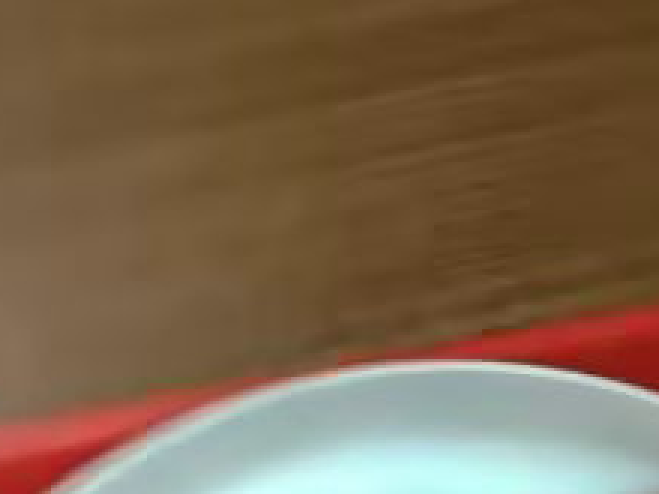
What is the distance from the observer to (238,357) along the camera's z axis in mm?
173

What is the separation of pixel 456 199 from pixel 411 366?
45 millimetres

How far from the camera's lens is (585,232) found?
172 millimetres

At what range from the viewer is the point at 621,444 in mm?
140

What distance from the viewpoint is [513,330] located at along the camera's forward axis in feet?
0.55

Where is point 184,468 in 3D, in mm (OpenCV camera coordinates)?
(-20, 32, 146)

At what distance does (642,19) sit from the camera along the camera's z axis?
0.18 metres

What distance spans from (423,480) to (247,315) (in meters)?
0.05

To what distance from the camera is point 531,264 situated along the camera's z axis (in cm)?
17.1

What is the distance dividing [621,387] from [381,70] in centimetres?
7.9

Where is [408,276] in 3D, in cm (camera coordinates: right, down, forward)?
(1.5, 0.5, 17.4)

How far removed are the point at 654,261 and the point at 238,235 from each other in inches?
2.93

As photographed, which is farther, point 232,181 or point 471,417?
point 232,181

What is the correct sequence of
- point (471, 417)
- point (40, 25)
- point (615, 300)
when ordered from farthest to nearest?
point (40, 25) > point (615, 300) > point (471, 417)

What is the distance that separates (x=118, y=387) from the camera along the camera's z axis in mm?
174

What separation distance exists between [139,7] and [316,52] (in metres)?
0.03

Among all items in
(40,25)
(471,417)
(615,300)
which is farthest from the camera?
(40,25)

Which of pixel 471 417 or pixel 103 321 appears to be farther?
pixel 103 321

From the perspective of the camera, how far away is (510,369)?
0.14m

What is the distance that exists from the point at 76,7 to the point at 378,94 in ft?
0.19

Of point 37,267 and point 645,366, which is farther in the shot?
point 37,267

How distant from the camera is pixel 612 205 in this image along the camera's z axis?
0.566 feet

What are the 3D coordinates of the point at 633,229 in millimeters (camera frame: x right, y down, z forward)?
(55, -4, 171)
